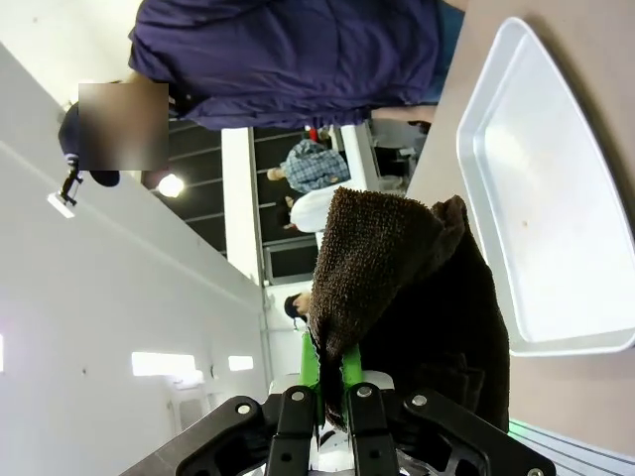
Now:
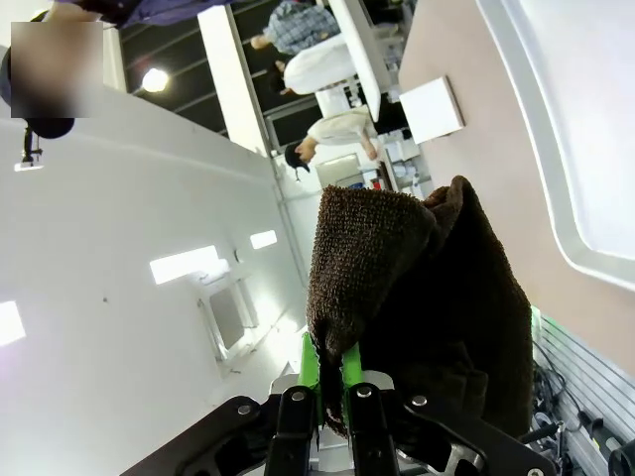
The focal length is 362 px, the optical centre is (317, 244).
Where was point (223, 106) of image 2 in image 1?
[227, 229]
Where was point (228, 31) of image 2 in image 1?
[247, 155]
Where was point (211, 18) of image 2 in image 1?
[233, 139]
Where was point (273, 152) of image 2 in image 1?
[265, 282]
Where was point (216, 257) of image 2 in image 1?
[193, 367]
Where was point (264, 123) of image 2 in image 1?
[262, 253]
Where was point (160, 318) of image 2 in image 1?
[129, 407]
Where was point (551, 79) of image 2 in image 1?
[504, 221]
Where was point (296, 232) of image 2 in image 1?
[272, 362]
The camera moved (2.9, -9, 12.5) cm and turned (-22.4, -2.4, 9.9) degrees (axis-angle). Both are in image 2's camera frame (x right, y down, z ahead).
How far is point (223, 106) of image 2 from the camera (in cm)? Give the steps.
Same point in image 1: (227, 229)
Lens distortion: too large to triangulate
Depth ≈ 658.5 cm
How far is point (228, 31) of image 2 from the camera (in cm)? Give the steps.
Same point in image 1: (247, 155)
Lens distortion: too large to triangulate
Depth ≈ 664.2 cm
